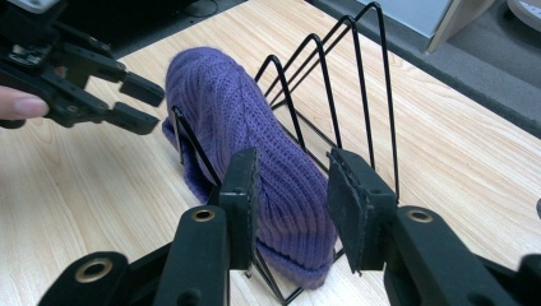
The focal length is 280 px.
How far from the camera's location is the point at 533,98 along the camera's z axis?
1138 mm

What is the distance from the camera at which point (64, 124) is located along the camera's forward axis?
0.696ft

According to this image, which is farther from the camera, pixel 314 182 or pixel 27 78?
pixel 27 78

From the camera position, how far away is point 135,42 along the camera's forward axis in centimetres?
140.8

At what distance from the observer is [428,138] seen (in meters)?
0.342

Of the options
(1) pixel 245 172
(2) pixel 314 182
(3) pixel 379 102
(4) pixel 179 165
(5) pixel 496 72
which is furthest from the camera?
(5) pixel 496 72

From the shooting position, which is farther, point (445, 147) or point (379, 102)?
point (379, 102)

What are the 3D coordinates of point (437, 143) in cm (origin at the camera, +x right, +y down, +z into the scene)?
(20.5, -1.1, 33.8)

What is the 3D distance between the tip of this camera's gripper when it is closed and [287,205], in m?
0.047

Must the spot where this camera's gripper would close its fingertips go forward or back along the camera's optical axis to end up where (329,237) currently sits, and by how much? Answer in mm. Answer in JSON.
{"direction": "forward", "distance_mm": 67}

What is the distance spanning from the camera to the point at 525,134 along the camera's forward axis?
1.123ft

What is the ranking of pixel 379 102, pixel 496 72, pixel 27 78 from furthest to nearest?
pixel 496 72
pixel 379 102
pixel 27 78

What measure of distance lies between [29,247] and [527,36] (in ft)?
6.454

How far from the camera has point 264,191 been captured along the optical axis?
150mm

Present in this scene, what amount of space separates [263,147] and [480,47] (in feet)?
5.357

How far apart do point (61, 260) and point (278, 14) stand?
1.541 ft

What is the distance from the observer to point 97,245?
0.915 feet

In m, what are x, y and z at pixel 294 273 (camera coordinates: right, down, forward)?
(0.019, 0.094, 0.214)

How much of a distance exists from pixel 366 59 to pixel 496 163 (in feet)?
0.723

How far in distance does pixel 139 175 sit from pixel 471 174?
0.382 metres

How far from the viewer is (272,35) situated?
18.08 inches

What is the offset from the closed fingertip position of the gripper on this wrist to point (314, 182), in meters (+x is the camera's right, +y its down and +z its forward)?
(0.015, 0.010, 0.040)

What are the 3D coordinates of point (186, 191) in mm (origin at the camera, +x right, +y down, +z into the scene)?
(-93, 44, 310)

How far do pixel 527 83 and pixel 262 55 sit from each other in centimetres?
135.7

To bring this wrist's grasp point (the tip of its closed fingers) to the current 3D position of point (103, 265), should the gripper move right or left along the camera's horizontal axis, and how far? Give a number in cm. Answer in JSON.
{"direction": "left", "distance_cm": 4.2}

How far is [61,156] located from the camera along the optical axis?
33.8 centimetres
